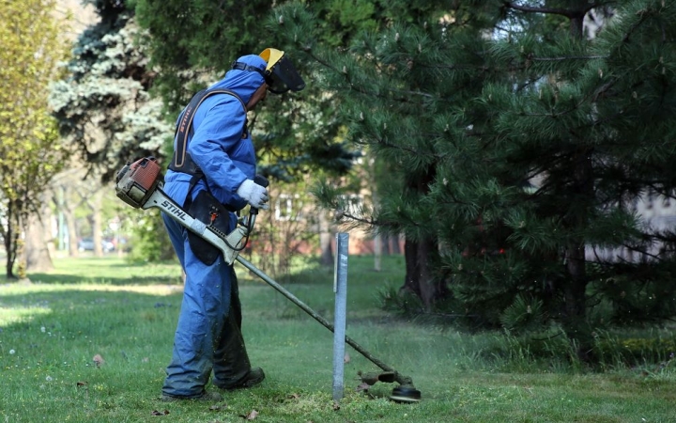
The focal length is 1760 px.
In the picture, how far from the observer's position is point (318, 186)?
14.6 meters

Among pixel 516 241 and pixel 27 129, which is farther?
pixel 27 129

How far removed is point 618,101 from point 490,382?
226 cm

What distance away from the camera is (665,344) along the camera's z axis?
16.2 m

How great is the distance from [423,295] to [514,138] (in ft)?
33.6

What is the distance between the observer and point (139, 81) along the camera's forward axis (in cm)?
3587

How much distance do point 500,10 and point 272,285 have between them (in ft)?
16.7

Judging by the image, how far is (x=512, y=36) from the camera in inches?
535

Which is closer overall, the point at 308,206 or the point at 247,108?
the point at 247,108

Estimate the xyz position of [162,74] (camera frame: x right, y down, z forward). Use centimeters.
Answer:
(-254, -198, 2559)

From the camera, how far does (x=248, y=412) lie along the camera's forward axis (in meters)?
10.2

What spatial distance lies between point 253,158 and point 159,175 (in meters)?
0.88

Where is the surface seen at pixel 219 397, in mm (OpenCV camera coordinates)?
(-736, 1149, 10914)

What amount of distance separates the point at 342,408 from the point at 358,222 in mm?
4035

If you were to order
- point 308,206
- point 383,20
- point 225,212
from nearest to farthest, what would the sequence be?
point 225,212, point 383,20, point 308,206

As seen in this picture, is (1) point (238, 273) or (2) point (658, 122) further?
(1) point (238, 273)

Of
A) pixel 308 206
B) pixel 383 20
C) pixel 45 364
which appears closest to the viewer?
pixel 45 364

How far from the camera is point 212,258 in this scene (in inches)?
422

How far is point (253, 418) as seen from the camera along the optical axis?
386 inches

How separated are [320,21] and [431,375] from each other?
783 centimetres

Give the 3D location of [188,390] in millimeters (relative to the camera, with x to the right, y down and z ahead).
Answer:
(-898, 1072, 10562)

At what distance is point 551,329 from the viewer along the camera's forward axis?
603 inches

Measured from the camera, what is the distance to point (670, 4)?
11461 mm
